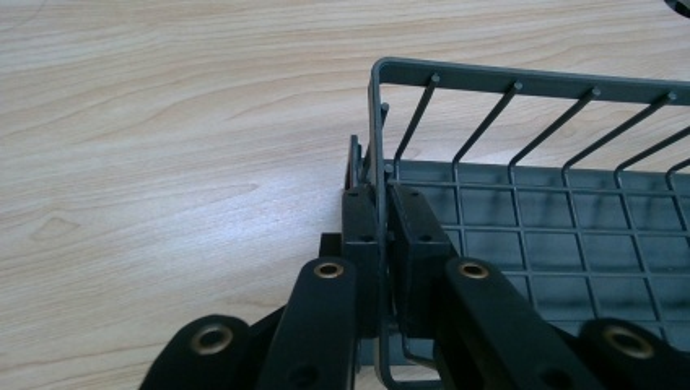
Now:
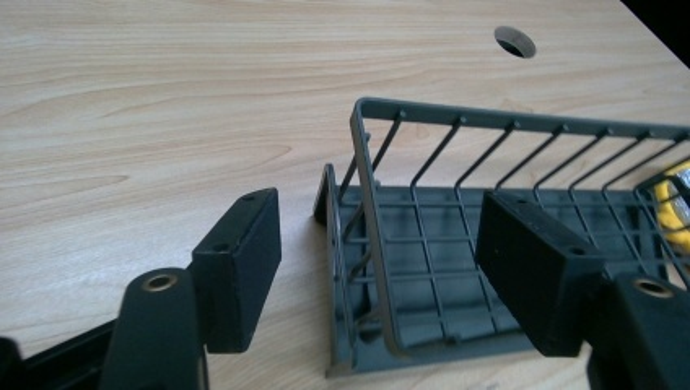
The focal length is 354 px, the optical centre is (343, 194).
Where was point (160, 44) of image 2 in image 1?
[276, 33]
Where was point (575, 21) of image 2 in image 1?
out of view
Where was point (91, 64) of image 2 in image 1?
[214, 60]
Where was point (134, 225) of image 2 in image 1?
[268, 238]
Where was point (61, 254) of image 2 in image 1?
[206, 267]
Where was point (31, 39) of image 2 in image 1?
[159, 37]
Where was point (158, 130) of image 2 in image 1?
[283, 133]
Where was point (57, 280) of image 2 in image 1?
[206, 294]
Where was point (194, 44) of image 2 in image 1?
[310, 30]
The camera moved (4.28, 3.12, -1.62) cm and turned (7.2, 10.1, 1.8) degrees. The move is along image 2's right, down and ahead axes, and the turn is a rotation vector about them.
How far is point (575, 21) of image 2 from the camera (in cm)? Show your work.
In image 1: out of view, so can't triangulate
Estimated depth ≈ 42.3 cm
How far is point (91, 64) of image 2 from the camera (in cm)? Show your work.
In image 1: (214, 60)
Lens distortion: small
Corrected for the turn = (214, 60) rotated by (-7.2, -10.1, -1.8) degrees = (141, 105)
Disparity in x = 141 - 91 = 50 px
Pixels from centre = 141 - 343 = -202 px
Depth = (focal length · move right - pixels from centre · move ahead) / disparity = (354 · 4.28 - (-202) · (-1.62)) / 50 = (1515.12 - 327.24) / 50 = 1187.88 / 50 = 23.8 cm
